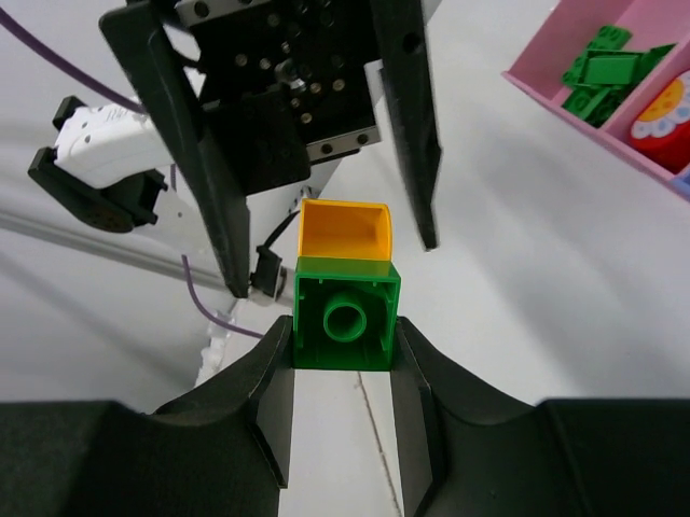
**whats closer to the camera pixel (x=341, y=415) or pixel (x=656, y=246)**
pixel (x=656, y=246)

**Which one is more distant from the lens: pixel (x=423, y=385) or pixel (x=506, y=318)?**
Pixel (x=506, y=318) is the farther one.

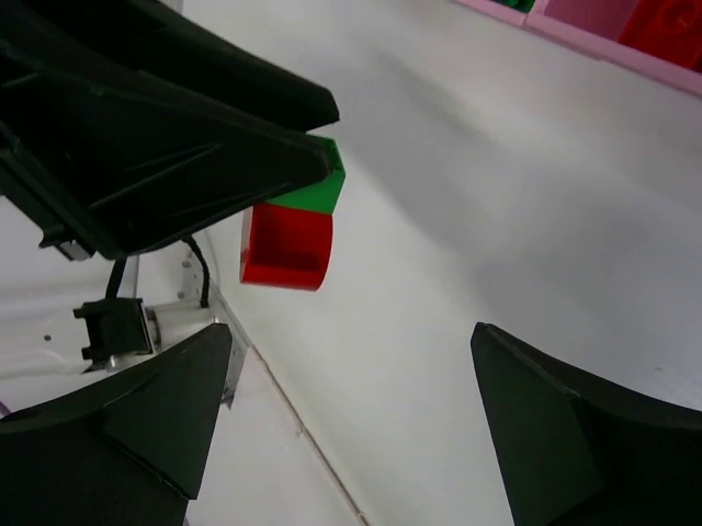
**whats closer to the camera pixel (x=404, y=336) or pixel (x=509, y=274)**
pixel (x=509, y=274)

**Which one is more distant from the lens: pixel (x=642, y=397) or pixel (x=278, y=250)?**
Pixel (x=278, y=250) is the farther one.

